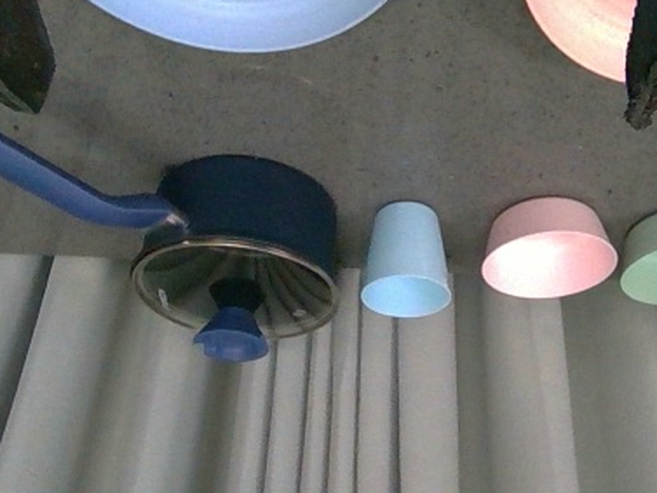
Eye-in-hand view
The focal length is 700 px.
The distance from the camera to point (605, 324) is 71 centimeters.
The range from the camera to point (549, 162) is 54 centimeters.
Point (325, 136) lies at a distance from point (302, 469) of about 29 centimeters.
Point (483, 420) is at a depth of 65 centimeters.
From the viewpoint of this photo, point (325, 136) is 54 centimeters away.
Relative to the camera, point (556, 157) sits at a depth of 54 centimeters.
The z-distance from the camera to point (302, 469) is 60 centimeters.
